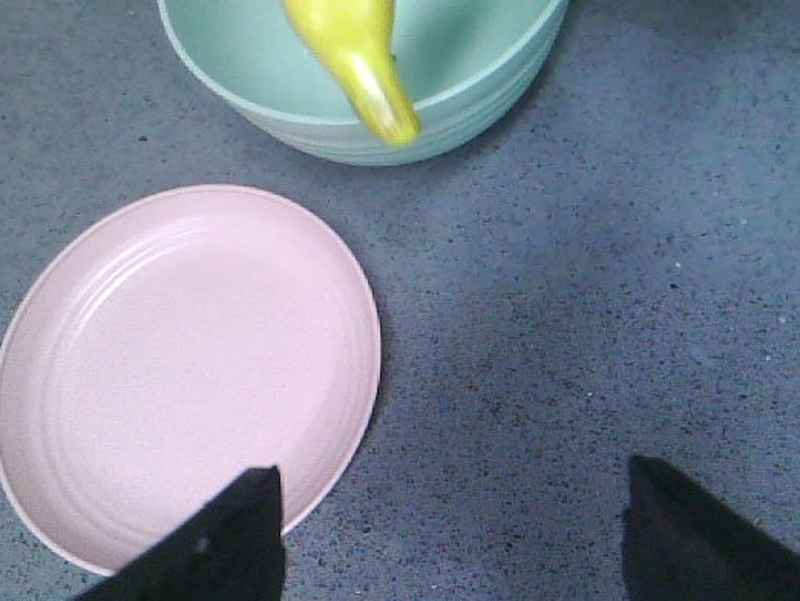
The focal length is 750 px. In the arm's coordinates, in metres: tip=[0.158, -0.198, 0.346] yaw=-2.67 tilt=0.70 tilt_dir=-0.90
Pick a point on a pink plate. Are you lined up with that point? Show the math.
Pink plate: pixel (193, 345)
Where the gripper would land if it went straight down: (515, 579)
Error right in the image ~ -0.164 m
Error up in the image ~ 0.112 m
Image right, in the arm's axes = (cos(yaw), sin(yaw)) = (cos(-2.67), sin(-2.67)) = (-0.891, -0.454)
Image up, in the arm's axes = (-sin(yaw), cos(yaw)) = (0.454, -0.891)
Move = error right * image right + error up * image up = -0.164 * (-0.891, -0.454) + 0.112 * (0.454, -0.891) = (0.197, -0.025) m
New position = tip + move = (0.158, -0.198) + (0.197, -0.025) = (0.355, -0.223) m
Distance to move = sqrt(0.197**2 + (-0.025)**2) = 0.199 m
Lined up (within 0.02 m)? 0.199 >= 0.02, so no
